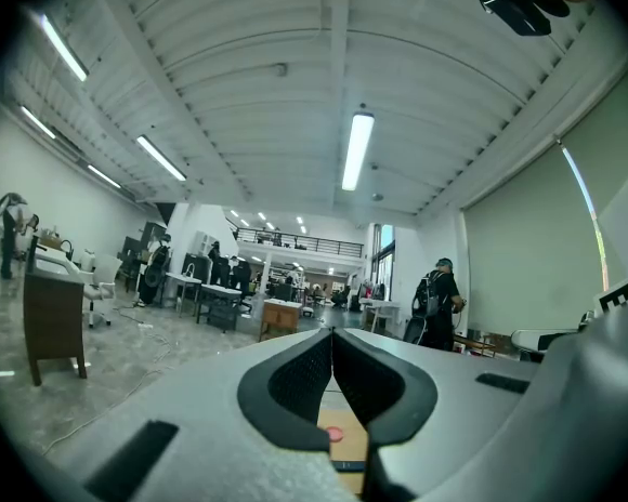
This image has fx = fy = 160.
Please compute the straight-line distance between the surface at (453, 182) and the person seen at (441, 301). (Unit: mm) About 1857 millimetres apart.
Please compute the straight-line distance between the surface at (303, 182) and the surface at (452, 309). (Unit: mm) About 2901 millimetres apart.
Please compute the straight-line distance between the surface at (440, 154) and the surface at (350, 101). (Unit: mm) About 1307 millimetres apart.
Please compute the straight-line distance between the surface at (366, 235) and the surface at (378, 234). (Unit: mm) About 405 millimetres apart.
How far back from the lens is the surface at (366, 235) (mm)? Looks like 5344 millimetres.
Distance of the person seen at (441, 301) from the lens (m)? Approximately 1.429 metres.
